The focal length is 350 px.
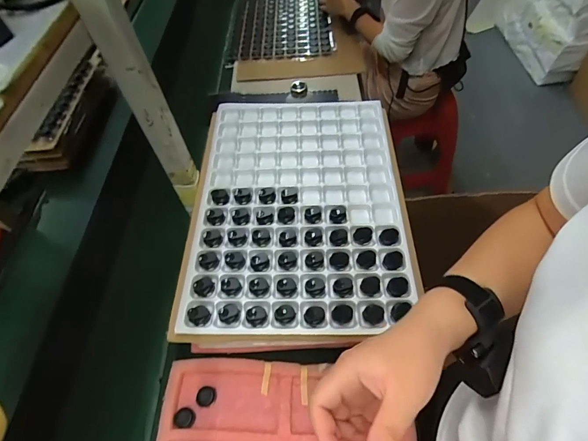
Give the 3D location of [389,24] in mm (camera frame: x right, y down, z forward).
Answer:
(254, -519, 941)

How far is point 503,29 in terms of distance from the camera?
82.52 inches

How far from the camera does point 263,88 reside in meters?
1.048

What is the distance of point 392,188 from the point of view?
643 millimetres

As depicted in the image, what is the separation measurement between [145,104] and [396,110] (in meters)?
0.905

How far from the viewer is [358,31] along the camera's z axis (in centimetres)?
112.8

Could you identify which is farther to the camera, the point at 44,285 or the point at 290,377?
the point at 44,285

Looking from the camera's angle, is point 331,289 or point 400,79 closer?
point 331,289

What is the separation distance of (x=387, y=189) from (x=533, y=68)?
182.3cm

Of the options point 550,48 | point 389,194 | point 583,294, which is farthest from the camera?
point 550,48

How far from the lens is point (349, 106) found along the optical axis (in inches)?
29.97

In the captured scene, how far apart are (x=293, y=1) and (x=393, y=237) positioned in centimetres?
99.9

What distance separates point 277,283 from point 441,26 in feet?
2.835

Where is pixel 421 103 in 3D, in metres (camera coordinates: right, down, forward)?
(0.435, -0.396, 1.204)

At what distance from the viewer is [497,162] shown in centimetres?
207.6

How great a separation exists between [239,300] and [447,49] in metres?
0.954

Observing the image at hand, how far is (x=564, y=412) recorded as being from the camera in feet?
0.695

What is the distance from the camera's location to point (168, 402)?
0.547m

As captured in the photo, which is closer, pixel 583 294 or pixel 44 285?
pixel 583 294

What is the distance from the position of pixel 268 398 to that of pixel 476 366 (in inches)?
13.81

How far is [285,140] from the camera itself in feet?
2.383

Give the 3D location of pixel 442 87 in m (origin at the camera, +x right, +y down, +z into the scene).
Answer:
(0.487, -0.437, 1.161)

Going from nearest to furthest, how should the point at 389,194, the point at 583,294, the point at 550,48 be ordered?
1. the point at 583,294
2. the point at 389,194
3. the point at 550,48
